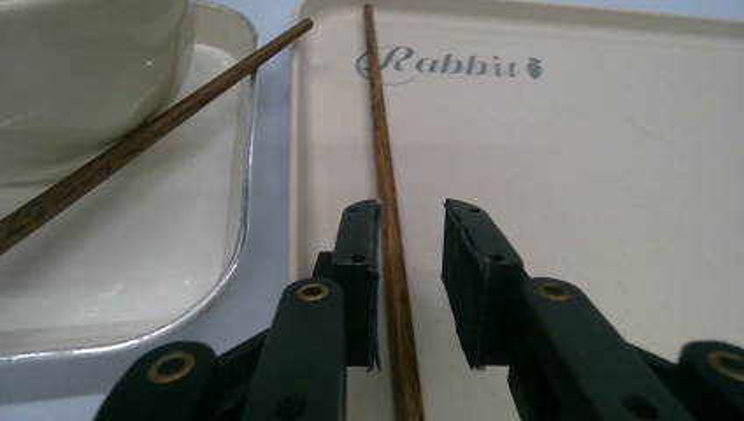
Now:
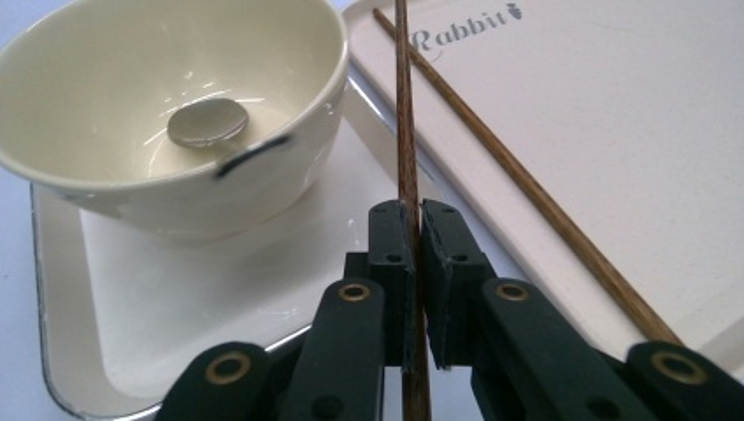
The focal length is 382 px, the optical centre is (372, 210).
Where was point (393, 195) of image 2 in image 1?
[213, 224]
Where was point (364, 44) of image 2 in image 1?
[327, 36]
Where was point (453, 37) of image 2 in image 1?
[439, 68]
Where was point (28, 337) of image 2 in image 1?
out of view
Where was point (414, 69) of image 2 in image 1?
[364, 84]
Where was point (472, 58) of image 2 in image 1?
[445, 100]
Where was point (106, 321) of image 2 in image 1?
out of view
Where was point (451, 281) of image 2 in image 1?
on the gripper
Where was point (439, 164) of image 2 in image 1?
[303, 208]
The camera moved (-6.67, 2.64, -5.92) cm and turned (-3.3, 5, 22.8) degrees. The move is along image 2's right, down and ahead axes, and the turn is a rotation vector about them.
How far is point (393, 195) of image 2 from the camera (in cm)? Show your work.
Match in image 1: (213, 224)
Lens distortion: small
With the camera's turn undone = (213, 224) rotated by (3.3, -5, -22.8) degrees = (189, 272)
Shift in x = 189 - 393 = -204 px
Pixels from centre = 189 - 372 = -183 px
Depth = (focal length * move right - pixels from centre * move ahead) / shift = (382 * (-6.67) - (-183) * (-5.92)) / (-204) = (-2547.94 - 1083.36) / (-204) = -3631.3 / (-204) = 17.8 cm
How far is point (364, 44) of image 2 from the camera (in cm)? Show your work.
Match in image 1: (327, 36)
Lens distortion: small
With the camera's turn undone = (327, 36) rotated by (3.3, -5, -22.8) degrees = (220, 45)
Shift in x = 220 - 364 = -144 px
Pixels from centre = 220 - 372 = -152 px
Depth = (focal length * move right - pixels from centre * move ahead) / shift = (382 * (-6.67) - (-152) * (-5.92)) / (-144) = (-2547.94 - 899.84) / (-144) = -3447.78 / (-144) = 23.9 cm
